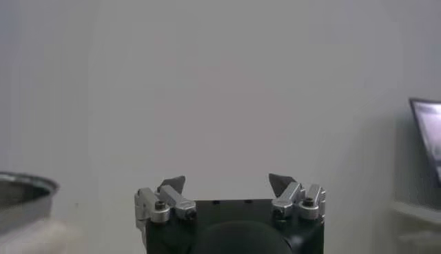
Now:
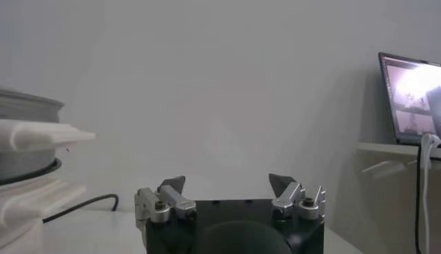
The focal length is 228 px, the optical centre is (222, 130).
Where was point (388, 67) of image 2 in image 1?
[422, 115]
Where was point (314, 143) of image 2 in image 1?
[339, 200]
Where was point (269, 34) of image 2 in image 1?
[285, 83]
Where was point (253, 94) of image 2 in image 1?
[269, 146]
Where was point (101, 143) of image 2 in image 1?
[109, 199]
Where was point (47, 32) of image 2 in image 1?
[66, 88]
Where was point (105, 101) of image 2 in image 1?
[116, 154]
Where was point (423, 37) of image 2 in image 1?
out of view
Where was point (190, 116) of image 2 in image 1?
[201, 170]
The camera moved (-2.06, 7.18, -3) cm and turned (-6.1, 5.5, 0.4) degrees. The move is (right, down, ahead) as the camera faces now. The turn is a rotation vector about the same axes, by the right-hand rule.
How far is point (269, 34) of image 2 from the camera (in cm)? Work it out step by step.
Match in image 1: (285, 83)
Lens distortion: small
Without the rotation = (285, 83) rotated by (6.1, -5.5, -0.4) degrees = (263, 58)
Parallax in y = 58 - 34 = 24 px
Pixels from centre = 58 - 130 = -72 px
Depth = (focal length * move down - pixels from centre * move ahead) / parallax = (228 * 7.18 - (-72) * (-3)) / 24 = (1637.04 - 216) / 24 = 1421.04 / 24 = 59.2 cm
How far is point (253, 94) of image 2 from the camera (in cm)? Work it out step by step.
Match in image 1: (269, 146)
Lens distortion: small
Without the rotation = (269, 146) rotated by (6.1, -5.5, -0.4) degrees = (247, 121)
Parallax in y = 121 - 94 = 27 px
Pixels from centre = 121 - 130 = -9 px
Depth = (focal length * move down - pixels from centre * move ahead) / parallax = (228 * 7.18 - (-9) * (-3)) / 27 = (1637.04 - 27) / 27 = 1610.04 / 27 = 59.6 cm
